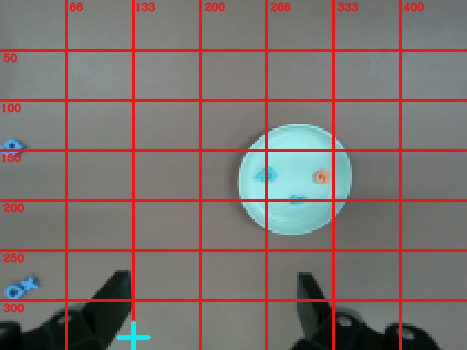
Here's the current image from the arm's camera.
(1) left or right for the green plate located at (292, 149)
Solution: Right.
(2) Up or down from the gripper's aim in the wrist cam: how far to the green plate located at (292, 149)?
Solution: 6.7 cm up.
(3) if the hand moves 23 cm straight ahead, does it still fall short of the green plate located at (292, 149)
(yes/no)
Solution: Yes.
